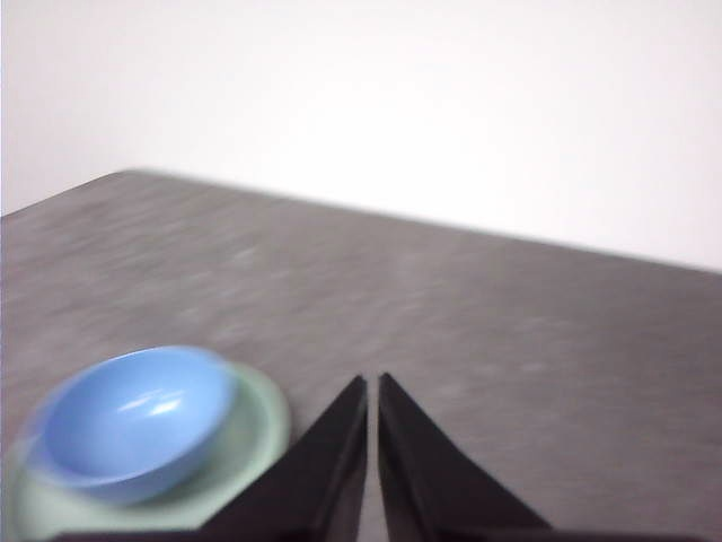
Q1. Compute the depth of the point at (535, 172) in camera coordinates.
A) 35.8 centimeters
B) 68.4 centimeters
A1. B) 68.4 centimeters

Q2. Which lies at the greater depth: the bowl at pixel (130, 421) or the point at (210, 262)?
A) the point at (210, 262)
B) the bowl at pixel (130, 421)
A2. A) the point at (210, 262)

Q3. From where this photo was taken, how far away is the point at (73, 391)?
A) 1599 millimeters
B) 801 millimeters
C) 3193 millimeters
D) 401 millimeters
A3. D) 401 millimeters

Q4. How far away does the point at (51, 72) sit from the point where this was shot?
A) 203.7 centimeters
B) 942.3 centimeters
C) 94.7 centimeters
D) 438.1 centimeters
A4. C) 94.7 centimeters

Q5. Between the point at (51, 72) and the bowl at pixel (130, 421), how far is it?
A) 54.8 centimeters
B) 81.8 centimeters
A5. B) 81.8 centimeters

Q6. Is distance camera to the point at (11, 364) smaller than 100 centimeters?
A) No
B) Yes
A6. B) Yes

